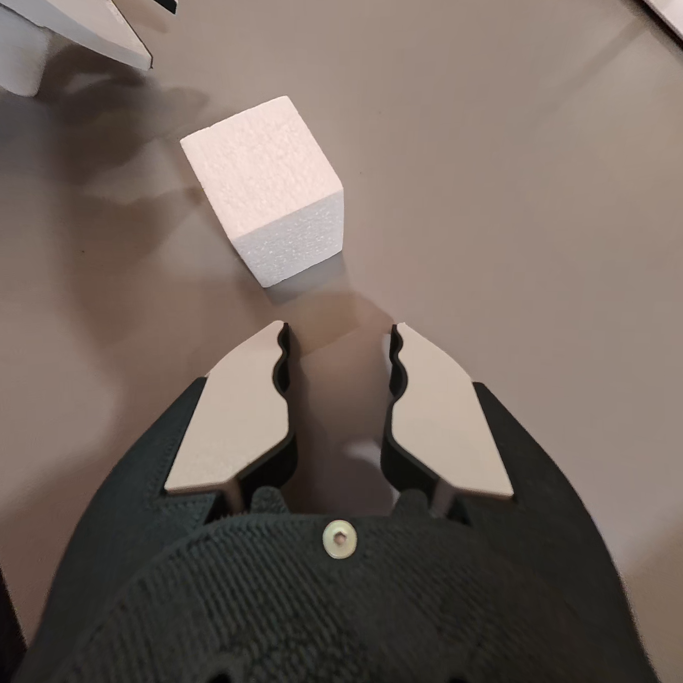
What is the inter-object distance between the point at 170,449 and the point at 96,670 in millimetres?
38

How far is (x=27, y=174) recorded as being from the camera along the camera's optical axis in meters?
0.163

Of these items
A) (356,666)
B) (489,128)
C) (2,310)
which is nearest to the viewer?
(356,666)

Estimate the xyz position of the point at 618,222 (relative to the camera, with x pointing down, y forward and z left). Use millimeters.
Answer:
(-67, 161, -155)

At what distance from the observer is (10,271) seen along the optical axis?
0.500 ft

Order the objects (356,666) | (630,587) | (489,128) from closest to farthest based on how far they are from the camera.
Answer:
(356,666)
(630,587)
(489,128)

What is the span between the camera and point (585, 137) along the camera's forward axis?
0.171m

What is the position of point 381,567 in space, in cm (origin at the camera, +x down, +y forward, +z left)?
(3.7, 4.7, -0.7)

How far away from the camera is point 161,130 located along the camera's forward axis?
169 mm

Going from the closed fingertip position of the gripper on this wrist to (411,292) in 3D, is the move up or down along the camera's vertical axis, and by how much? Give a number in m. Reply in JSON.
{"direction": "up", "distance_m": 0.019}

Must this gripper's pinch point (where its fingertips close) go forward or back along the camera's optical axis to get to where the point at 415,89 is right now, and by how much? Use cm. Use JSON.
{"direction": "forward", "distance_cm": 3.1}

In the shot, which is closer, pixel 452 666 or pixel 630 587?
pixel 452 666

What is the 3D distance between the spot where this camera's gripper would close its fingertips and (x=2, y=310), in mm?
175

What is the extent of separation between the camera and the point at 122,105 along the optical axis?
17.2cm

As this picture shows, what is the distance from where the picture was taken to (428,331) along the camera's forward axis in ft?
0.488

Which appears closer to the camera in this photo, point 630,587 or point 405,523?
point 405,523

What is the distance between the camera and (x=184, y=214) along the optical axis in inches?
6.28

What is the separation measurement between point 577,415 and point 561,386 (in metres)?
0.015

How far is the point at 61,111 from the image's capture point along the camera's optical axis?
171mm

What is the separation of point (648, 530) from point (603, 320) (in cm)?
9.9

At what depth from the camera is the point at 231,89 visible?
0.575ft

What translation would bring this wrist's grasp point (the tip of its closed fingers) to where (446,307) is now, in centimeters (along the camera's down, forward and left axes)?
(-1.1, 0.5, -5.5)

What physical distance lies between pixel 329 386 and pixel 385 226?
0.305 feet

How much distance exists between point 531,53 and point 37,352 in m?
0.335

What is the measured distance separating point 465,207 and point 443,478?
152mm

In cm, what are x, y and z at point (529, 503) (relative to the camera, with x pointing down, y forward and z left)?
(3.4, 6.1, -4.0)

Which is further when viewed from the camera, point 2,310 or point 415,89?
point 415,89
